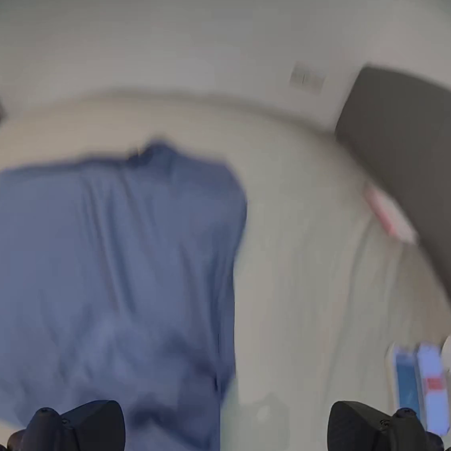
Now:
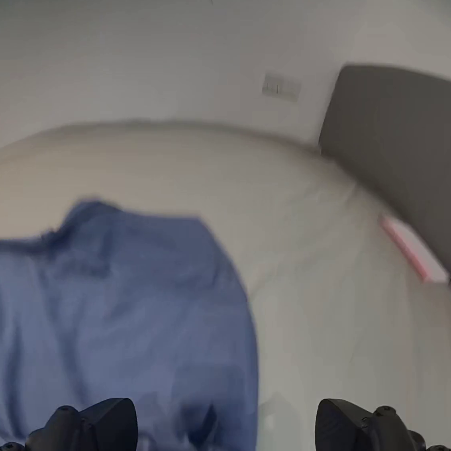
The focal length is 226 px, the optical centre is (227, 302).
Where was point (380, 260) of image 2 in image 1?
[350, 208]
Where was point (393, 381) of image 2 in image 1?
[337, 261]
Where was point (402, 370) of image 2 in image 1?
[345, 259]
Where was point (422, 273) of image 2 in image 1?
[388, 229]
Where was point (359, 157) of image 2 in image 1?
[364, 144]
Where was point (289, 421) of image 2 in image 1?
[262, 250]
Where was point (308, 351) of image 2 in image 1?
[279, 227]
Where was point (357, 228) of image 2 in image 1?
[339, 188]
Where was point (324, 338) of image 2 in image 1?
[291, 225]
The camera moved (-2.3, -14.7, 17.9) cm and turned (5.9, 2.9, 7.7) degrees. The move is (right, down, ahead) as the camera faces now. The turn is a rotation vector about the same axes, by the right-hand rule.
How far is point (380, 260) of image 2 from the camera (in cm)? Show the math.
In image 1: (350, 208)
Lens distortion: too large to triangulate
Depth ≈ 34.2 cm
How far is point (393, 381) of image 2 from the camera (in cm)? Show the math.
In image 1: (337, 261)
Lens distortion: too large to triangulate
Depth ≈ 20.0 cm
